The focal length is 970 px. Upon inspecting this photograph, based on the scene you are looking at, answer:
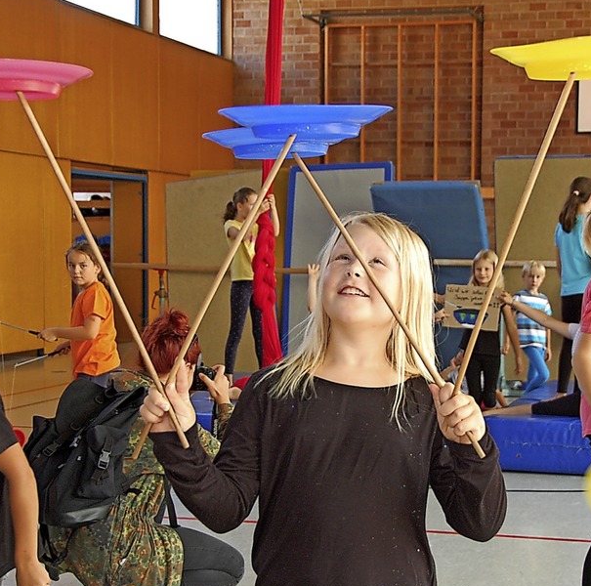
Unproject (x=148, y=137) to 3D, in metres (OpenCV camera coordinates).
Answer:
(-1.49, -1.58, 9.86)

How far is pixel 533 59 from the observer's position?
50.3 inches

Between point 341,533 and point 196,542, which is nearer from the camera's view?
point 341,533

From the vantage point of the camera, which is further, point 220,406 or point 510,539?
point 510,539

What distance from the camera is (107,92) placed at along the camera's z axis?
9272mm

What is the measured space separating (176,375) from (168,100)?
9243mm

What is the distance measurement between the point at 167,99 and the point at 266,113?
30.1 feet

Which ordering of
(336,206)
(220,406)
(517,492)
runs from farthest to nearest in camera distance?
(336,206) → (517,492) → (220,406)

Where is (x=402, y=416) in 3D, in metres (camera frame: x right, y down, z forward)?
(0.16, 0.19, 1.46)

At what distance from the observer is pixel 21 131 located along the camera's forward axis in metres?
8.17

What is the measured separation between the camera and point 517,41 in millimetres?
10028

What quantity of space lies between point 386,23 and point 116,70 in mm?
2943

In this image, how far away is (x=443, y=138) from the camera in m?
10.4

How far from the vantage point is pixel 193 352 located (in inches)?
96.2

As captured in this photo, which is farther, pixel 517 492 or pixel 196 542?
pixel 517 492

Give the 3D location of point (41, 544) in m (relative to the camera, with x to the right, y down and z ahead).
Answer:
(-0.59, 0.58, 2.25)

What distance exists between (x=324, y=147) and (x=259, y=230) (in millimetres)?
2195

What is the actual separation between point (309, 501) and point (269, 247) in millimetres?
2277

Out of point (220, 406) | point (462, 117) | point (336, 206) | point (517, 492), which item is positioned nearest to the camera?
point (220, 406)

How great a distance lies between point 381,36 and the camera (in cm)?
1042

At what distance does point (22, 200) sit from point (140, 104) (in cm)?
203

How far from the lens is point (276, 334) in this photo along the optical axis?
3.70 metres

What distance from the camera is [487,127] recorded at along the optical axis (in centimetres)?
1014
